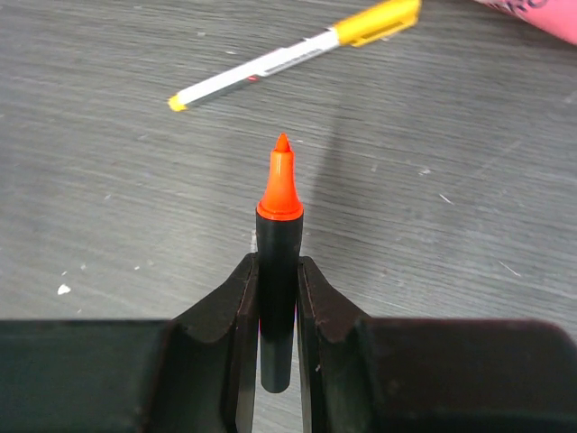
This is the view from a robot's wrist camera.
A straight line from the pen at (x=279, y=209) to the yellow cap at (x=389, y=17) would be 120 millimeters long.
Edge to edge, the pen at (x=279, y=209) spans 14 millimeters.
